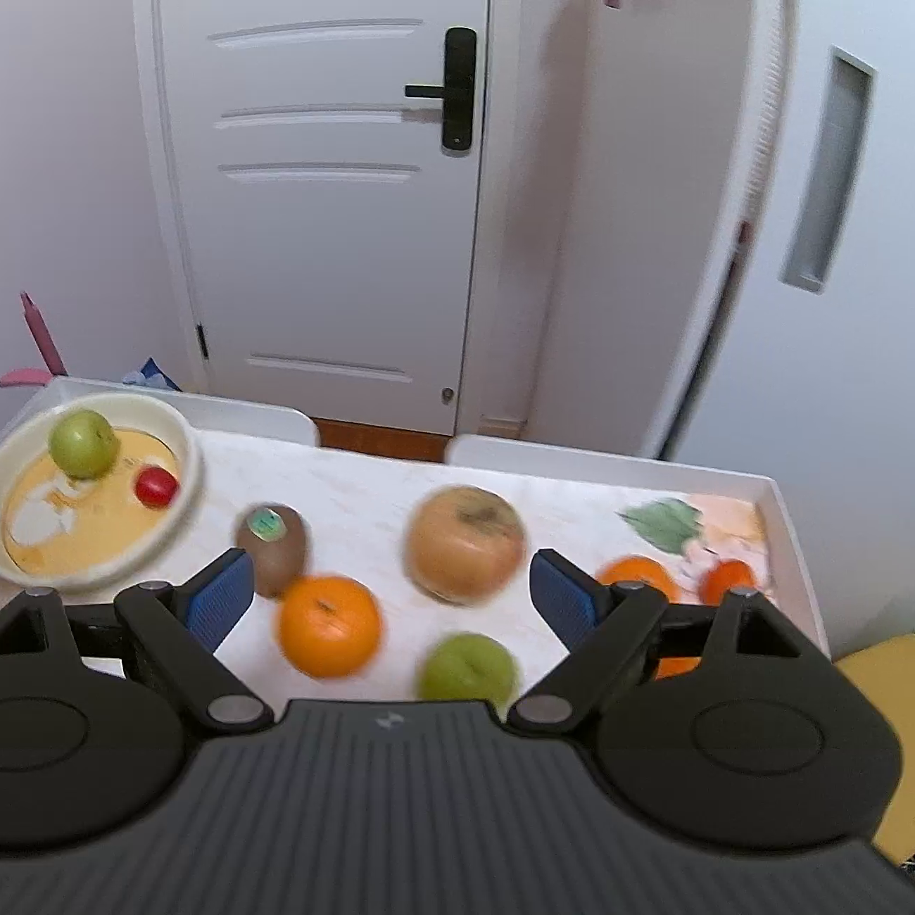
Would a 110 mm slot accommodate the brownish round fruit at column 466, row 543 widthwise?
yes

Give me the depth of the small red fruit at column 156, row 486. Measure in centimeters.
35.2

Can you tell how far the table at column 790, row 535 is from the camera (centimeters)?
30.1

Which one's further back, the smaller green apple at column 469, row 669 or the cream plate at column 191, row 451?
cream plate

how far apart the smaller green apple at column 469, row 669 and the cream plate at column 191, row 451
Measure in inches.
9.9

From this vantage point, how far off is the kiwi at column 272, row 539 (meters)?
0.313

